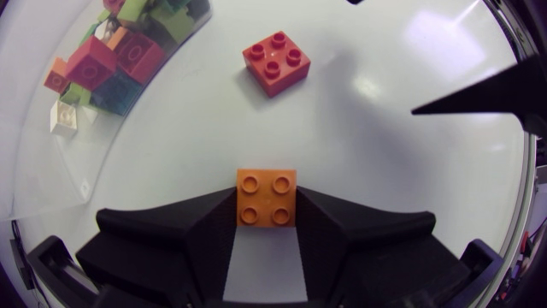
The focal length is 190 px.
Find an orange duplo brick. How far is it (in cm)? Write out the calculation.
Pixel: (267, 198)
Opposite edges: (265, 227), (266, 169)
Apparent span = √((266 − 265)² + (227 − 169)²) = 58 px
Real span ≈ 3.0 cm
Distance from the camera = focal length × real span ÷ apparent span = 190 × 3.0 ÷ 58 = 9.8 cm
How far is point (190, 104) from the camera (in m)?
0.130
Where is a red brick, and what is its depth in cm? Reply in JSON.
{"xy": [275, 62], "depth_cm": 10.7}
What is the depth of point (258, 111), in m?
0.126
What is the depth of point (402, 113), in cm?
11.8
